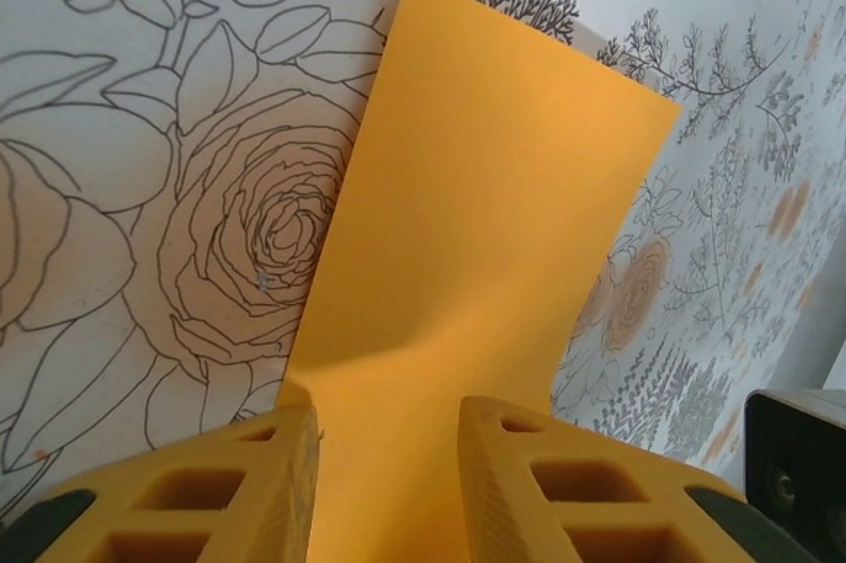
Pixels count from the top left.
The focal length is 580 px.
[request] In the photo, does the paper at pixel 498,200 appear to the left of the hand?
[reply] no
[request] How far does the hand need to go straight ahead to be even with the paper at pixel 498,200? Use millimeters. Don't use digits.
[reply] twenty-five millimetres
